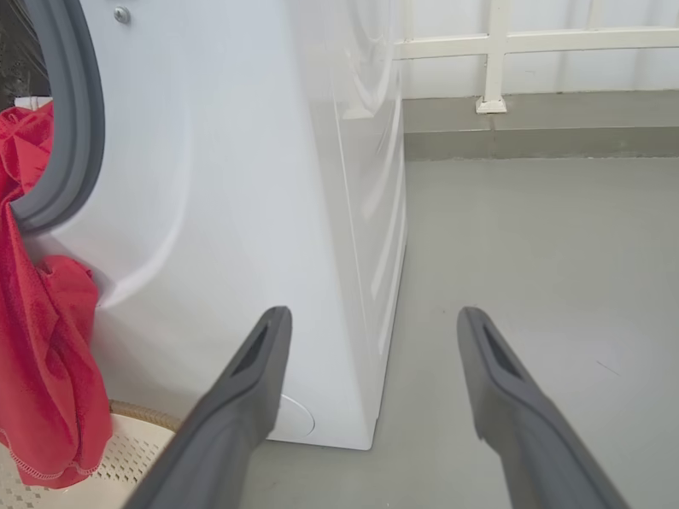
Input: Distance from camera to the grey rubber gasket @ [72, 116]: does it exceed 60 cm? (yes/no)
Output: No
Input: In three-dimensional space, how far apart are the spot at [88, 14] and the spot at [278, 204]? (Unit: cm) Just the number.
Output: 14.3
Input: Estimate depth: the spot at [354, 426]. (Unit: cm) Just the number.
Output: 40.7
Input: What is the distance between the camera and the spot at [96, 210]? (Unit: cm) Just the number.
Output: 32.4
